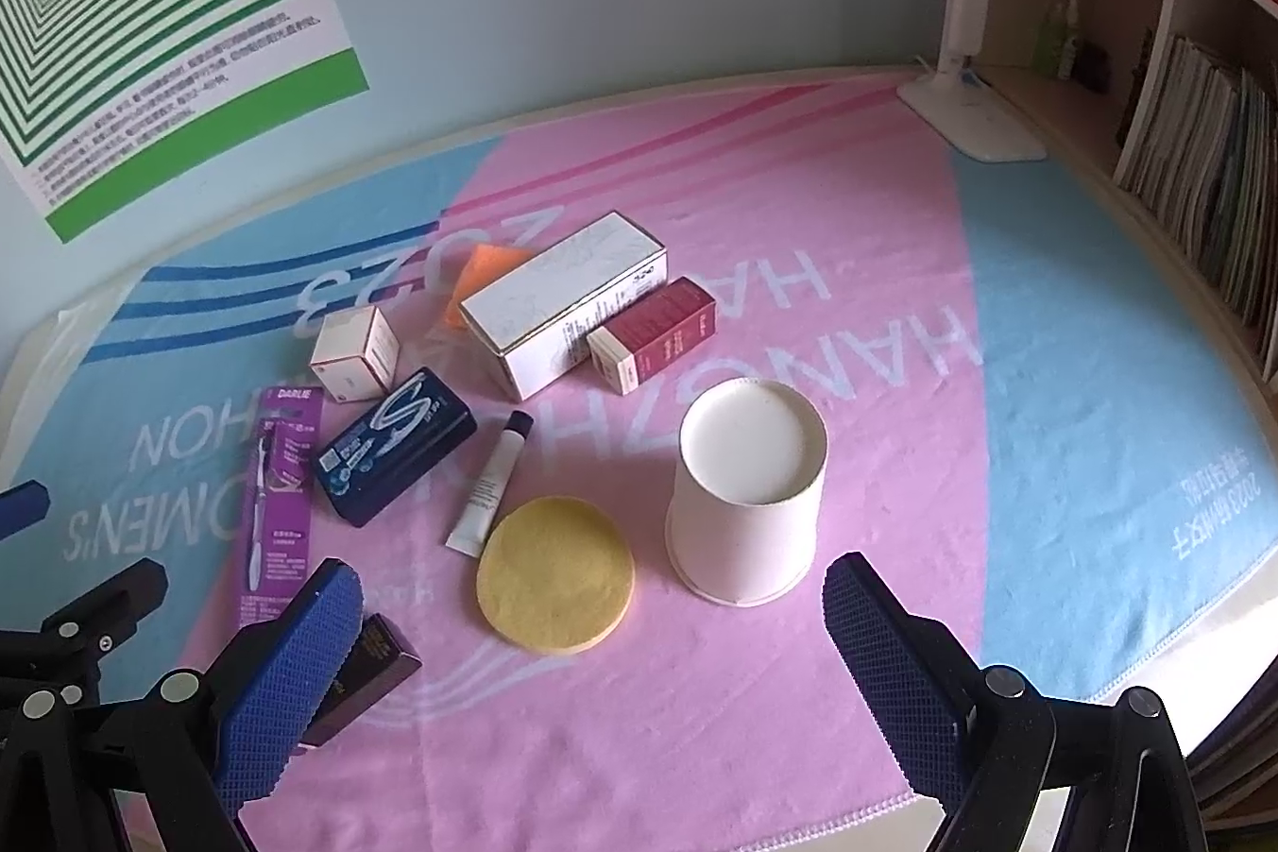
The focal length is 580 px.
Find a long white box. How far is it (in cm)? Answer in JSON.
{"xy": [564, 302], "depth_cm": 29.9}
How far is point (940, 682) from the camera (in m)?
0.067
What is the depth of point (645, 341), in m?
0.301
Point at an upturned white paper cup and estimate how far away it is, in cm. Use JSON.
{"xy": [750, 492], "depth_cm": 18.5}
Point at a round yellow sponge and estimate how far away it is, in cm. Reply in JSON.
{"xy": [556, 574], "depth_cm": 25.9}
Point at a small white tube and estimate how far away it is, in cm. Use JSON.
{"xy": [492, 482], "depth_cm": 29.1}
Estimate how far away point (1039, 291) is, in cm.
31.0
